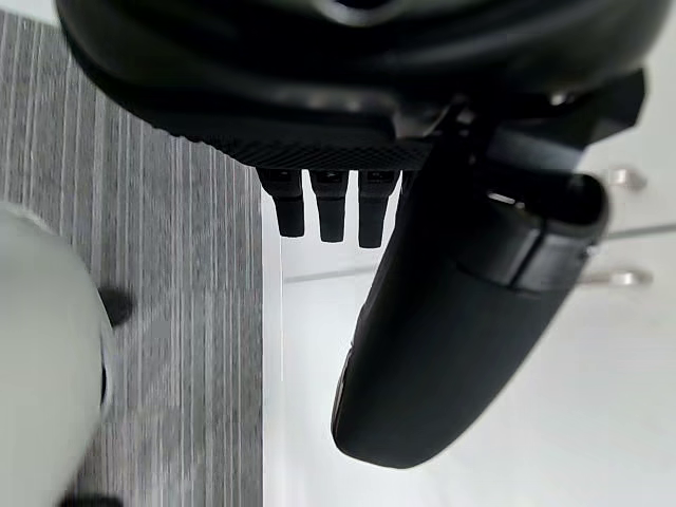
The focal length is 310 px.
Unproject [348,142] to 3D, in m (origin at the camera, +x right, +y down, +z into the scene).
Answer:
(-0.001, -0.022, 0.054)

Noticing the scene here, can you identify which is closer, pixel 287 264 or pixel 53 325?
pixel 53 325

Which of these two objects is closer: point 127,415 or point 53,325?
point 53,325

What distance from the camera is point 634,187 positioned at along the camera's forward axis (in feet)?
0.601

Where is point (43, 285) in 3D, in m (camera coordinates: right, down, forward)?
(-0.159, 0.009, 0.160)

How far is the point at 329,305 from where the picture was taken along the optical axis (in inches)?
18.03

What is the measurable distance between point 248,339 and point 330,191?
57.8 cm

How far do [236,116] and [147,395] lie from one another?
643 mm

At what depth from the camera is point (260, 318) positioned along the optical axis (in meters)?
0.662

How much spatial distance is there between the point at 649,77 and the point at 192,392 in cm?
70.4

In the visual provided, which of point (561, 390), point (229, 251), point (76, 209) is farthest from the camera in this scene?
point (229, 251)

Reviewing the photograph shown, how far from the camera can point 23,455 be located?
0.135 m

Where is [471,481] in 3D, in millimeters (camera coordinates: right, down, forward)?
(103, 182, 266)

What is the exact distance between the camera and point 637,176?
18.1cm

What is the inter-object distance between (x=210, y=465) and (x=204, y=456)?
2.2 cm

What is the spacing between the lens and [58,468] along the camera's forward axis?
0.508 feet

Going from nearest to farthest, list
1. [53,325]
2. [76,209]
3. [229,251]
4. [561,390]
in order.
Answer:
[53,325] → [561,390] → [76,209] → [229,251]

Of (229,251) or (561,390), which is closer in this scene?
(561,390)

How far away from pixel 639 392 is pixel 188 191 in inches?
26.47

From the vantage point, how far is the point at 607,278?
0.632 ft

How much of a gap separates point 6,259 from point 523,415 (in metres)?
0.328

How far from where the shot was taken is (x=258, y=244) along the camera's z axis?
0.671 meters

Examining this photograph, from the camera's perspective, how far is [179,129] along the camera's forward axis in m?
0.053
